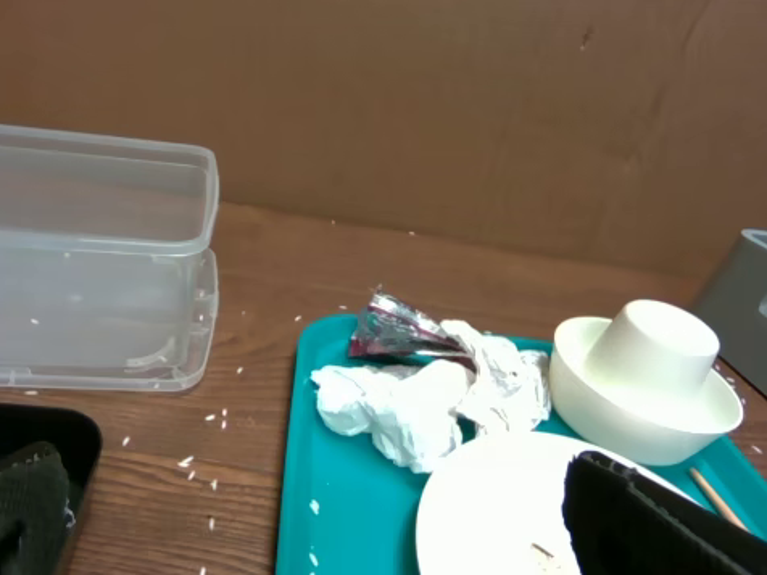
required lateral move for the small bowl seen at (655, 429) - right
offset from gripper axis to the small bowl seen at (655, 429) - 20.3 cm to the right and 14.2 cm down
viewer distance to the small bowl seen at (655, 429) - 31.1 cm
